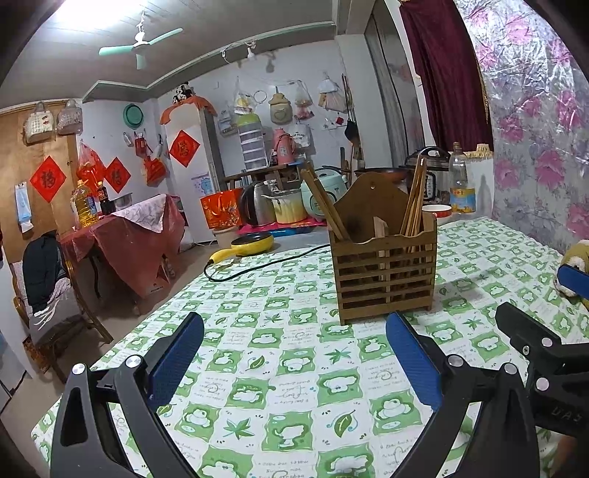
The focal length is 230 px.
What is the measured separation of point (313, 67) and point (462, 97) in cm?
198.3

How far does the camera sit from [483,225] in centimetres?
54.4

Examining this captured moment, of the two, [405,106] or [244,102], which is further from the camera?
[244,102]

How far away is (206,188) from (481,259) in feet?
8.262

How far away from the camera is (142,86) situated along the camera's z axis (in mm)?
1717

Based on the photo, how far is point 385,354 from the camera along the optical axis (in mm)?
227

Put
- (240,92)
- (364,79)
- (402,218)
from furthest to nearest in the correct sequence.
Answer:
(240,92)
(364,79)
(402,218)

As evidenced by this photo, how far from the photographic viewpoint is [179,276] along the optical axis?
74.69 inches

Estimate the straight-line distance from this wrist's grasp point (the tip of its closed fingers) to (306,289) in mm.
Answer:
292

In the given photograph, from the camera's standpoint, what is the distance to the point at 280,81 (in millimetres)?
2043

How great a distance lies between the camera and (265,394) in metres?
0.199

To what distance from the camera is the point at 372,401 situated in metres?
0.170

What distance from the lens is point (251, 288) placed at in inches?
18.22

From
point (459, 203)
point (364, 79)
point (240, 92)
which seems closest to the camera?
point (459, 203)

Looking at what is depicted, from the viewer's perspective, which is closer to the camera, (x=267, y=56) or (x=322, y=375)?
(x=322, y=375)

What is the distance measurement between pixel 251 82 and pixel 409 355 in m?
2.887

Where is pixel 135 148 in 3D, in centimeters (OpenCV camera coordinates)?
(-205.8, -130.6, 215.0)

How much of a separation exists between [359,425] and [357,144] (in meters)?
2.468

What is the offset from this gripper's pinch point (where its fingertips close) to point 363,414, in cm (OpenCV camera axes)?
(6.1, 11.4, 2.7)

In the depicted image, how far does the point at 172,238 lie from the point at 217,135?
140.5cm

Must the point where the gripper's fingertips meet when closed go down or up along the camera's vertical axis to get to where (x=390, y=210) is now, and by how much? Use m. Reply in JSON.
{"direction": "up", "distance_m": 0.094}

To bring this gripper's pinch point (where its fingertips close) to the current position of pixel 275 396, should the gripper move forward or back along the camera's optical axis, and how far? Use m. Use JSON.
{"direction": "forward", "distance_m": 0.065}

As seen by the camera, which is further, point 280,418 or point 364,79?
point 364,79

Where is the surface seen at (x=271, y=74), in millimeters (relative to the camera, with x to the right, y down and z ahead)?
(-276, -2017, 2015)

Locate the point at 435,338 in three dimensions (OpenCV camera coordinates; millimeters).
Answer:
(172, 109, 225)

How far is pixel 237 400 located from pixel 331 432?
10.2 centimetres

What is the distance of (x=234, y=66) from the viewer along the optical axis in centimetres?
199.1
